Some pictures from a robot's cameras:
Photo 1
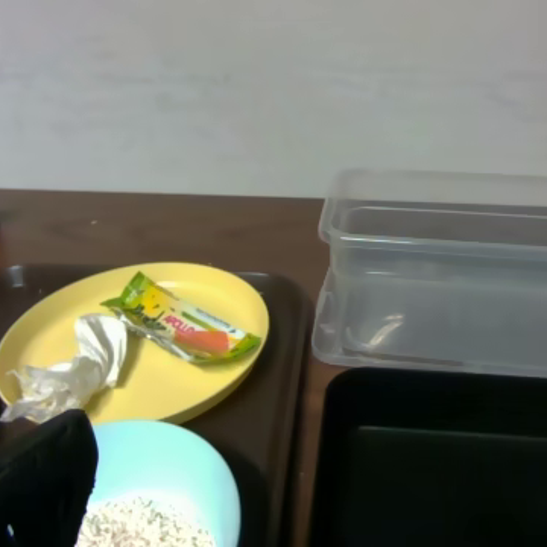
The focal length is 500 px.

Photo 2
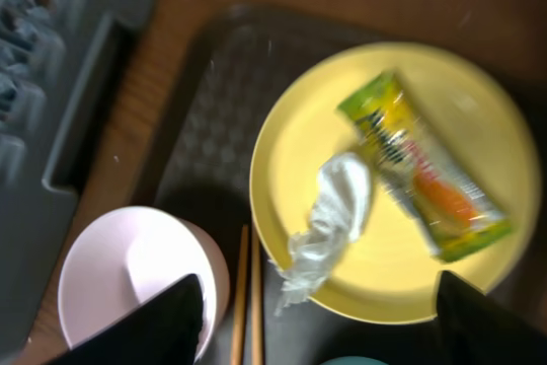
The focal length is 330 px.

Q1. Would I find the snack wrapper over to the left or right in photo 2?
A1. right

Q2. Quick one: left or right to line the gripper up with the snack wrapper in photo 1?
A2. left

